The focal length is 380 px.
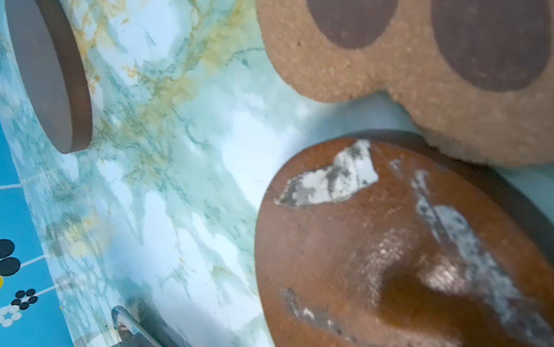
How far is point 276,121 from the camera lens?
12.6cm

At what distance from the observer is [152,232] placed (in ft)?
0.805

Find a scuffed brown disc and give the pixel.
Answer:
[394, 286]

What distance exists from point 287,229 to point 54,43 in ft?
0.668

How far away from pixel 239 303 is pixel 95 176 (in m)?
0.173

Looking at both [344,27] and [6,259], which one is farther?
[6,259]

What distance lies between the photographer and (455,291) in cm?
7.6

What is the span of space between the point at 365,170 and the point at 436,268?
0.086 feet

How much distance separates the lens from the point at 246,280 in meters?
0.171

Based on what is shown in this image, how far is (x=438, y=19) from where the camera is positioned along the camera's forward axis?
0.069 m

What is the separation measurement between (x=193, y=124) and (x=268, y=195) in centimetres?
6.3

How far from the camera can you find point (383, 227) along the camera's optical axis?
0.286ft

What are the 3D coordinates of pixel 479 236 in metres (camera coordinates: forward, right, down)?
(0.068, 0.040, 0.012)

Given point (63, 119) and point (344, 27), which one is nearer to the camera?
point (344, 27)

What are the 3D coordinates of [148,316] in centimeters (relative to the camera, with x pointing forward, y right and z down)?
(30.4, -9.1, 10.0)

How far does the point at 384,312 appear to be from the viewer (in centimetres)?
9.5

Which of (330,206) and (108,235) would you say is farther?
(108,235)

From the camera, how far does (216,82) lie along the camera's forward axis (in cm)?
14.8
